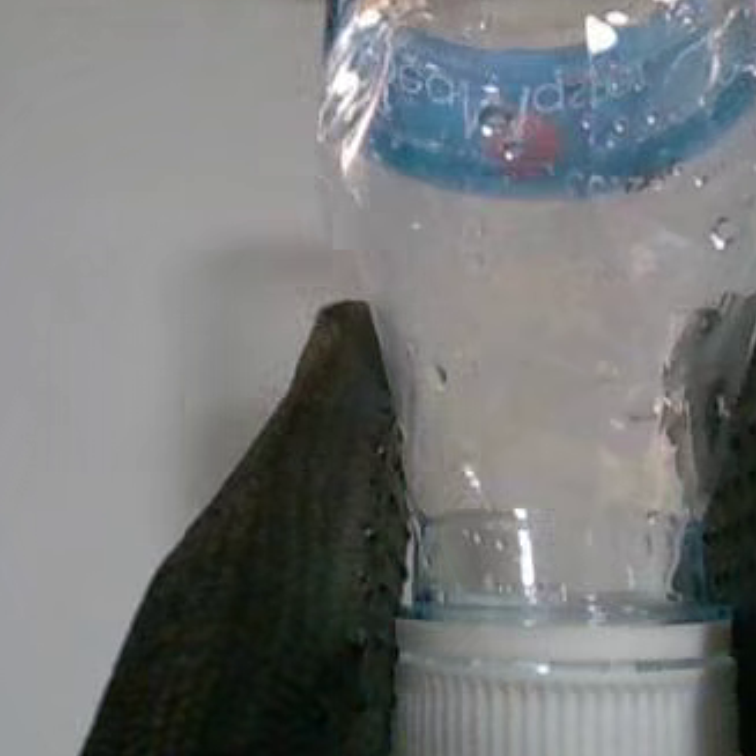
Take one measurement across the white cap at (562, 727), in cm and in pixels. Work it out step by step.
Real size ≈ 2.6 cm
Edges: (396, 726), (736, 729)
Apparent size = √((736 - 396)² + (729 - 726)²) = 340 px
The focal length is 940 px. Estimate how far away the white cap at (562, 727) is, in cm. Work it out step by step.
Distance = focal length · real size / apparent size = 940 · 2.6 / 340 = 7.2 cm
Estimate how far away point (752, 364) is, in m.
0.084
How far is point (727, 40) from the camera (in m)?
0.089
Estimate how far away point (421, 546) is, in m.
0.078
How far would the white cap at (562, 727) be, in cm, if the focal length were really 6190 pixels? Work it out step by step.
Distance = focal length · real size / apparent size = 6190 · 2.6 / 340 = 47.3 cm
